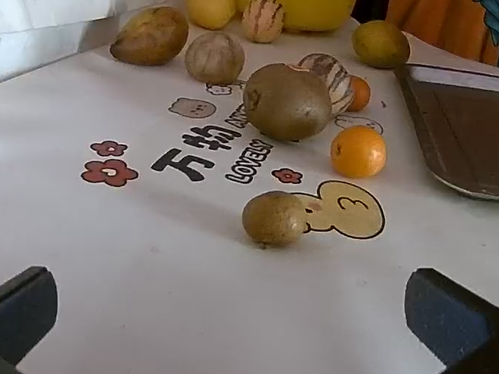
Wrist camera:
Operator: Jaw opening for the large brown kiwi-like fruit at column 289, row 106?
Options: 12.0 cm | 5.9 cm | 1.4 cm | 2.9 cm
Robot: 5.9 cm
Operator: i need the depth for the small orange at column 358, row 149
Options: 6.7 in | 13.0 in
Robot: 13.0 in
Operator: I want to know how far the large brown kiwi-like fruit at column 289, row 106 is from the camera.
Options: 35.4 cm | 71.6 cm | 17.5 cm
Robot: 35.4 cm
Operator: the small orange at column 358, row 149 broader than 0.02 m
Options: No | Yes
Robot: Yes
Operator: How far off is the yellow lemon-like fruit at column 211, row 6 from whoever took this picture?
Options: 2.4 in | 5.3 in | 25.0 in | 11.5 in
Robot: 25.0 in
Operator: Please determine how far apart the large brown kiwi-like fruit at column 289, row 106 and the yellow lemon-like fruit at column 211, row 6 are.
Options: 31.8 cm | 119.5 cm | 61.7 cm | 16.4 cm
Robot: 31.8 cm
